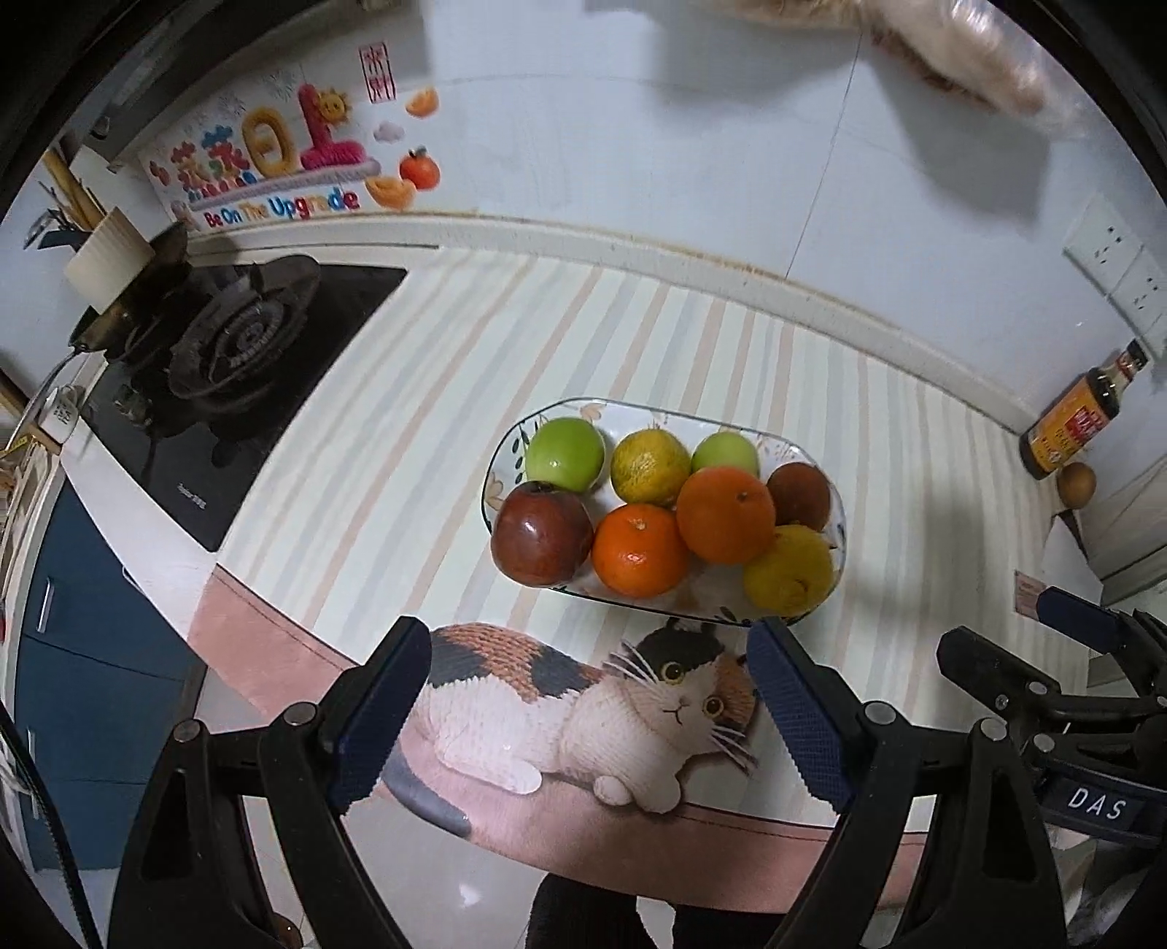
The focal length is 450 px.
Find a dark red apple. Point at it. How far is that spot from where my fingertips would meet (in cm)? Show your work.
Where the fingertips would meet: at (585, 613), depth ~ 13.1 cm
Dark red apple: at (542, 533), depth ~ 25.3 cm
Ahead = object depth - fingertip depth = 25.3 - 13.1 = 12.2 cm
Right of the fingertips ~ -2.5 cm
Down from the fingertips ~ -1.4 cm
Straight-line distance = sqrt(ahead**2 + right**2 + down**2) = sqrt(12.2**2 + (-2.5)**2 + (-1.4)**2) = 12.5 cm
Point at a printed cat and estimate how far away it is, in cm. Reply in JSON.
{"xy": [584, 709], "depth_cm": 28.3}
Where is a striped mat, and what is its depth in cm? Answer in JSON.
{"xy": [453, 380], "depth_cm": 40.3}
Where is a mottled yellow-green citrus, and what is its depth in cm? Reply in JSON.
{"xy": [650, 468], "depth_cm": 29.5}
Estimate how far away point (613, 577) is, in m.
0.274
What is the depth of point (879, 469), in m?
0.362
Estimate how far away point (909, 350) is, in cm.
39.5
